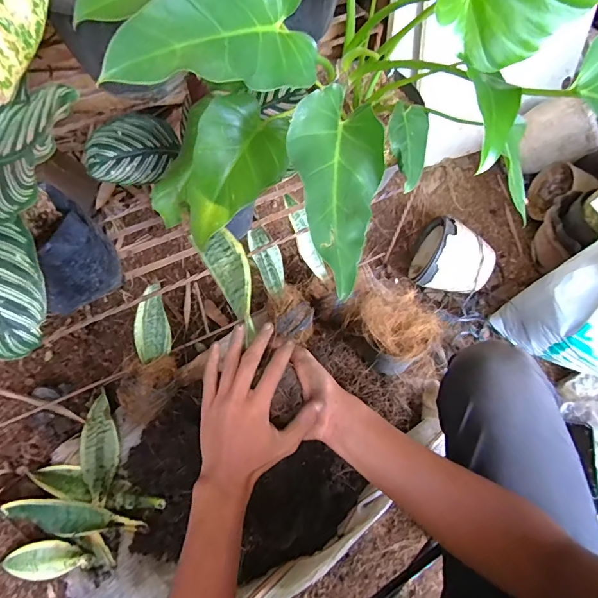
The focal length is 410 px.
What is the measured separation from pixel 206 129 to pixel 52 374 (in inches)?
29.47

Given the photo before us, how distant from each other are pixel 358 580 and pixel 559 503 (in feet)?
1.53

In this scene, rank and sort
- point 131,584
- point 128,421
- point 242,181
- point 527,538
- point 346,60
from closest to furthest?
point 527,538 → point 242,181 → point 346,60 → point 131,584 → point 128,421

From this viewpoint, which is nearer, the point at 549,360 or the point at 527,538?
the point at 527,538

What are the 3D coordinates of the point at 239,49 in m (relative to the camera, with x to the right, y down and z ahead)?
(-0.049, -0.205, 0.334)

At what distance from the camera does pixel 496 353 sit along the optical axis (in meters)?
0.47

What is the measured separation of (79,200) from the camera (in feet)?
3.56

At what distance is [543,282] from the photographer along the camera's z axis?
84.2 cm

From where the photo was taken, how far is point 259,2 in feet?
1.18

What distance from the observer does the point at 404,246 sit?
44.88 inches

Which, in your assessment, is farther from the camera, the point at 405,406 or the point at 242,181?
the point at 405,406

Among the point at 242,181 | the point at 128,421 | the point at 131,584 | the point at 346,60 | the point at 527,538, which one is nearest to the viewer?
the point at 527,538

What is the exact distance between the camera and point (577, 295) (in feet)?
2.54

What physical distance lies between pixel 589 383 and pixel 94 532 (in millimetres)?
1017

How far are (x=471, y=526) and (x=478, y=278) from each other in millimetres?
681

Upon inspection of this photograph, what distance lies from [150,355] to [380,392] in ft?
1.58

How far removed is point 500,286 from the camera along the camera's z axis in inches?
40.78

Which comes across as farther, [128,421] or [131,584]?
[128,421]

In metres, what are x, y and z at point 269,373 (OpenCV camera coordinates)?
(-0.030, 0.075, 0.415)

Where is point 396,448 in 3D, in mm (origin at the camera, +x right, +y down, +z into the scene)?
(100, 153, 417)

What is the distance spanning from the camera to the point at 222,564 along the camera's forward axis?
357 millimetres

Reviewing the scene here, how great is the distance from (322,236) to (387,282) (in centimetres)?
72.4

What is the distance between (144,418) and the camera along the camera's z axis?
0.82m
